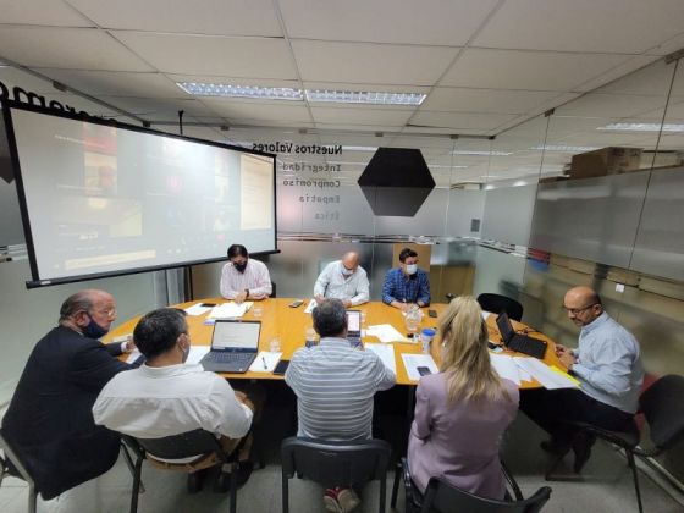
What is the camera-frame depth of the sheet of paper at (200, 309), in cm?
285.8
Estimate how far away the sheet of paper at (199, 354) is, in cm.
203.9
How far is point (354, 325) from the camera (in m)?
2.461
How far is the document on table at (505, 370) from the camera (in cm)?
198.2
